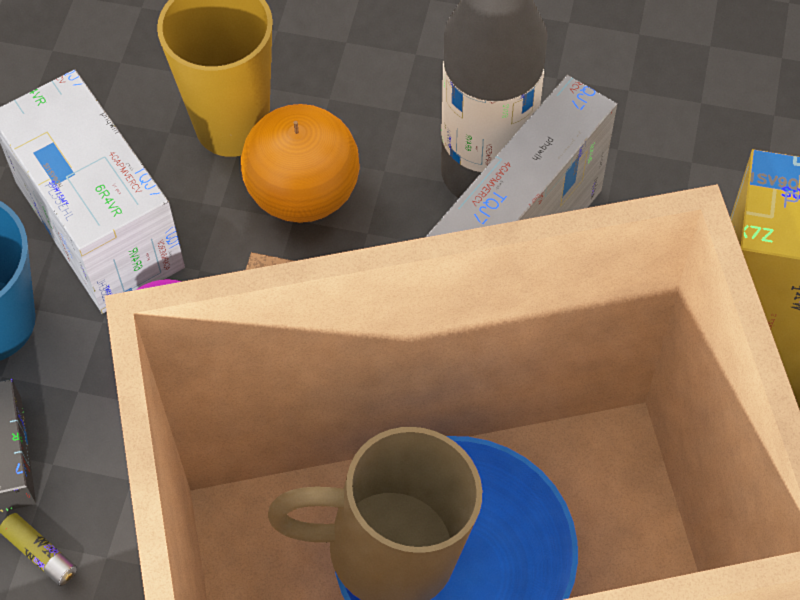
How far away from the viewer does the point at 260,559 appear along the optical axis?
0.921 m

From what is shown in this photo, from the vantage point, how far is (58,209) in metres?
0.948

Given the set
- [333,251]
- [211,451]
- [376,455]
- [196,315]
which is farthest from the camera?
[333,251]

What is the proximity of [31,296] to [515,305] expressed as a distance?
31.7 centimetres

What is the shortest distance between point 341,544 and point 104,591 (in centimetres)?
16.2

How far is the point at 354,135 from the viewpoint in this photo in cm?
106.7

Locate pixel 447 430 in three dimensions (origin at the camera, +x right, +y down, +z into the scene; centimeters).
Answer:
(2.8, 7.6, 94.3)

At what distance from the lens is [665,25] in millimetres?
1109

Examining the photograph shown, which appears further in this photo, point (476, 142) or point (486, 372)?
point (476, 142)

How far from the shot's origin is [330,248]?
1.025 m

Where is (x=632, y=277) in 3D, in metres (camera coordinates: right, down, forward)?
(0.119, -0.012, 0.824)

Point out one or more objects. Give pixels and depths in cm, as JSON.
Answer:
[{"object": "cup", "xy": [226, 88], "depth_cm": 98.2}, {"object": "box", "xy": [89, 189], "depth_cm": 95.4}]

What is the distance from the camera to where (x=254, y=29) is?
39.96 inches

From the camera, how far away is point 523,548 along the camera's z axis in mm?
913

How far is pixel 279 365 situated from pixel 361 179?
0.825 feet

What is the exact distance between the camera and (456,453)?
829 mm

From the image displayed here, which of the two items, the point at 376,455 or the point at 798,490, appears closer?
the point at 798,490

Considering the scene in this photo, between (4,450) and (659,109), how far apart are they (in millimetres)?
478
